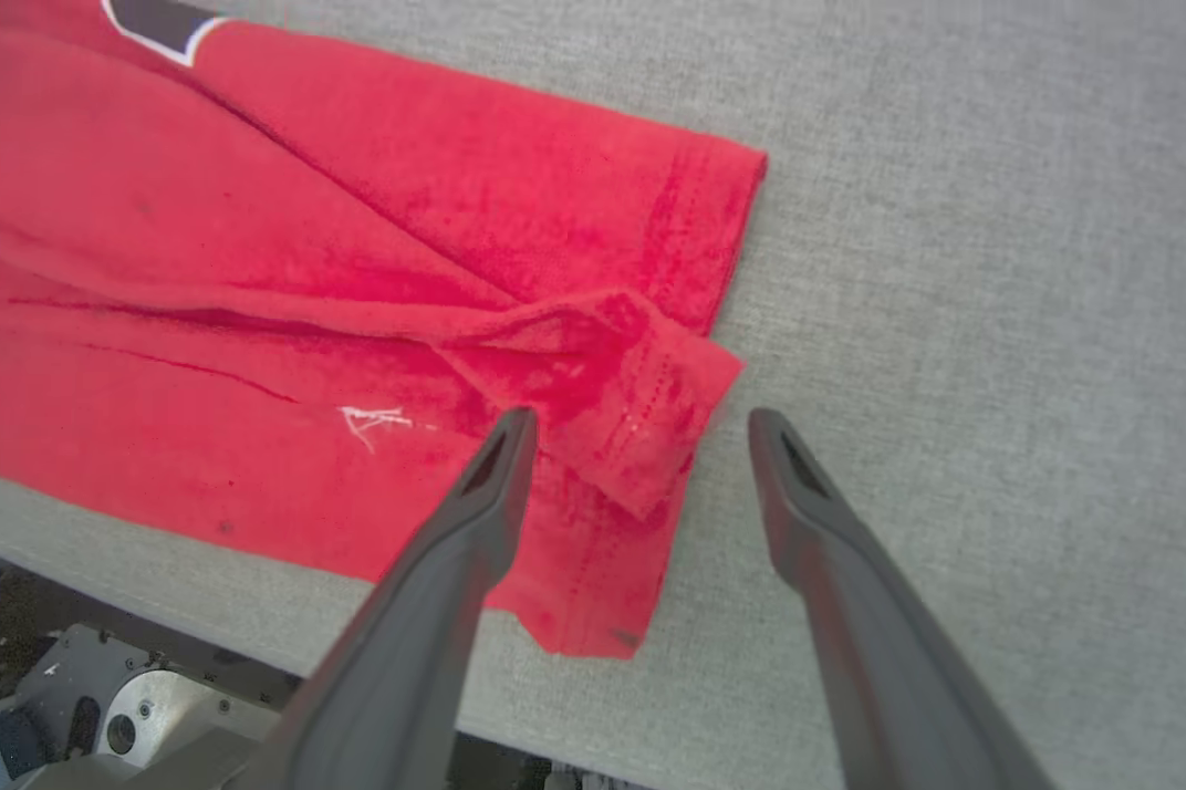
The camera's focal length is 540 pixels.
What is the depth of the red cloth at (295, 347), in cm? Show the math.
Real span ≈ 13.5 cm
Endpoints: (243, 550), (372, 51)
Span in the image = √((372 − 243)² + (550 − 51)²) = 515 px
Distance from the camera = focal length × real span ÷ span in the image = 540 × 13.5 ÷ 515 = 14.2 cm
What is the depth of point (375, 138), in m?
0.135
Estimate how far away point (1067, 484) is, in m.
0.132
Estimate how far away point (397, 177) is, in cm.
13.5
